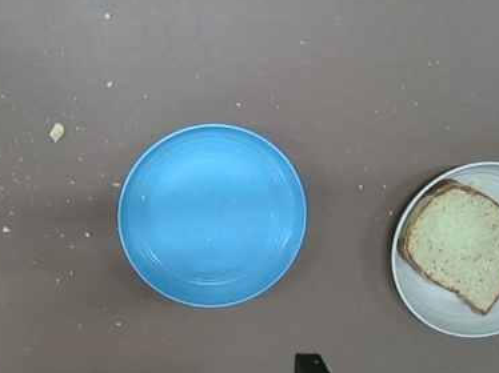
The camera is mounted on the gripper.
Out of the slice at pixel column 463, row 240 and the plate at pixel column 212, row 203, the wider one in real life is the plate.
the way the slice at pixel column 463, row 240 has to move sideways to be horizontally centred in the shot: left.
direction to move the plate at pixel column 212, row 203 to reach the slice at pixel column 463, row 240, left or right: right
